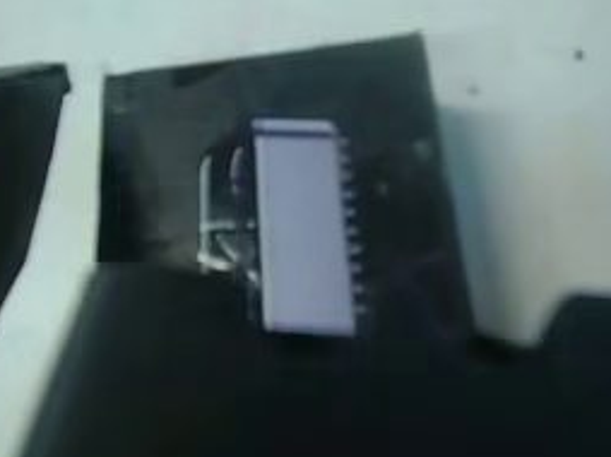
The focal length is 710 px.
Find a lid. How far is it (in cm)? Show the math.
Location: (354, 133)
Opposite edges: (103, 225), (446, 179)
Size in pixels = √((446 - 103)² + (225 - 179)²) = 346 px
Real size ≈ 5.4 cm
Distance = focal length · real size / size in pixels = 710 · 5.4 / 346 = 11.1 cm
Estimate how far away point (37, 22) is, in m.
0.15
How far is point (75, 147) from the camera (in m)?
0.14
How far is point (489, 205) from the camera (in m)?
0.13
